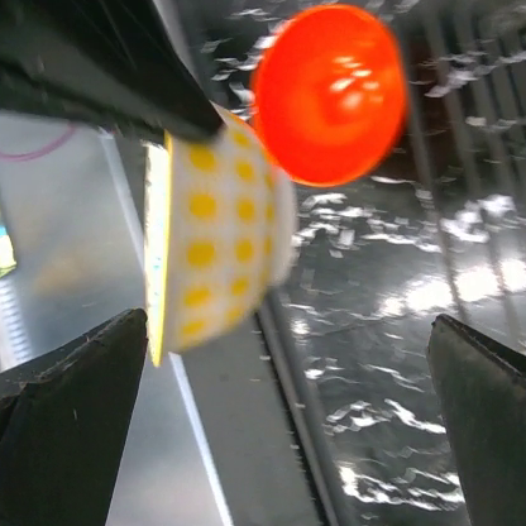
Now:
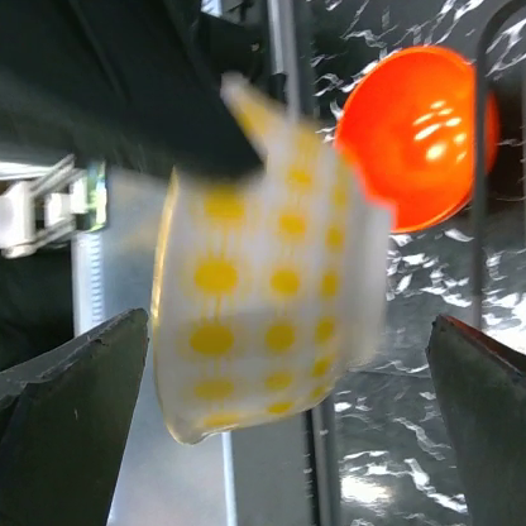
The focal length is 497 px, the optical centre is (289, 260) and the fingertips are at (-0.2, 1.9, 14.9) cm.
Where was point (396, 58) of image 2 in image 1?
[302, 20]
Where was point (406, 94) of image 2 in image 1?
[316, 53]
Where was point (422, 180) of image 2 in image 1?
[345, 132]
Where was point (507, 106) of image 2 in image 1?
[409, 49]
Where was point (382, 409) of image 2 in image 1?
[355, 363]
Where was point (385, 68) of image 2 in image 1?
[290, 33]
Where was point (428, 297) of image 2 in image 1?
[374, 245]
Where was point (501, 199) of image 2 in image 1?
[420, 136]
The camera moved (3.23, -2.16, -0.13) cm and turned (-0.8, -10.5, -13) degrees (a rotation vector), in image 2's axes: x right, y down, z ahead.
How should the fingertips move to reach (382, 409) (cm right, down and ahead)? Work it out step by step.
Same point in image 1: (355, 363)
Lens distortion: small
With the camera's turn undone = (355, 363) rotated by (0.8, 10.5, 13) degrees = (424, 383)
Shift in x = 424 - 382 = 42 px
Pixels from centre = 424 - 289 = 135 px
Depth = (focal length × move right - pixels from centre × move ahead) / shift = (497 × 3.23 - 135 × (-0.13)) / 42 = (1605.31 - (-17.55)) / 42 = 1622.86 / 42 = 38.6 cm
Right of the camera = (x - centre x) × depth / focal length = (382 - 289) × 38.6 / 497 = 7.2 cm
Down from the camera = (y - centre y) × depth / focal length = (409 - 260) × 38.6 / 497 = 11.6 cm
Offset = (right, down, depth) - fingertips = (7.2, 11.6, 38.6) - (-0.2, 1.9, 14.9) = (7.4, 9.7, 23.7) cm
Between the fingers? no
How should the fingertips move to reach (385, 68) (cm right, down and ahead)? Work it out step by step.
Same point in image 1: (290, 33)
Lens distortion: small
With the camera's turn undone = (290, 33) rotated by (0.8, 10.5, 13) degrees = (436, 35)
Shift in x = 436 - 385 = 51 px
Pixels from centre = 436 - 289 = 147 px
Depth = (focal length × move right - pixels from centre × move ahead) / shift = (497 × 3.23 - 147 × (-0.13)) / 51 = (1605.31 - (-19.11)) / 51 = 1624.42 / 51 = 31.9 cm
Right of the camera = (x - centre x) × depth / focal length = (385 - 289) × 31.9 / 497 = 6.2 cm
Down from the camera = (y - centre y) × depth / focal length = (68 - 260) × 31.9 / 497 = -12.3 cm
Offset = (right, down, depth) - fingertips = (6.2, -12.3, 31.9) - (-0.2, 1.9, 14.9) = (6.4, -14.2, 17.0) cm
Between the fingers? no
